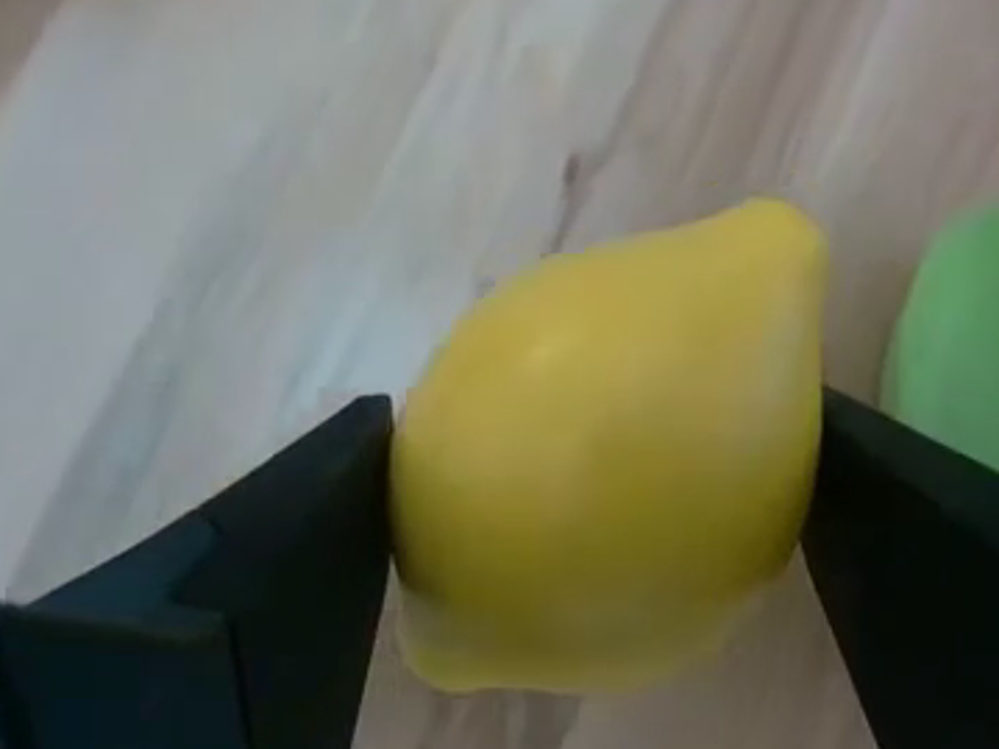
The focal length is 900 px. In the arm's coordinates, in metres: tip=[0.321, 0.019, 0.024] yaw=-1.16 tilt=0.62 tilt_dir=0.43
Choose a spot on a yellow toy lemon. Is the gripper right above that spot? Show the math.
Yellow toy lemon: at (602, 455)
Going straight down, the gripper lands at: (587, 431)
Gap right in the image ≈ 0.000 m
Gap up in the image ≈ -0.005 m
Image right, in the arm's axes = (cos(yaw), sin(yaw)) = (cos(-1.16), sin(-1.16)) = (0.399, -0.917)
Image up, in the arm's axes = (-sin(yaw), cos(yaw)) = (0.917, 0.399)
Move = gap right * image right + gap up * image up = 0.000 * (0.399, -0.917) + (-0.005) * (0.917, 0.399) = (-0.005, -0.002) m
Target = tip + move = (0.321, 0.019) + (-0.005, -0.002) = (0.316, 0.017) m
Length of the move = sqrt((-0.005)^2 + (-0.002)^2) = 0.005 m
Lined up (within 0.02 m)? 0.005 < 0.02, so yes
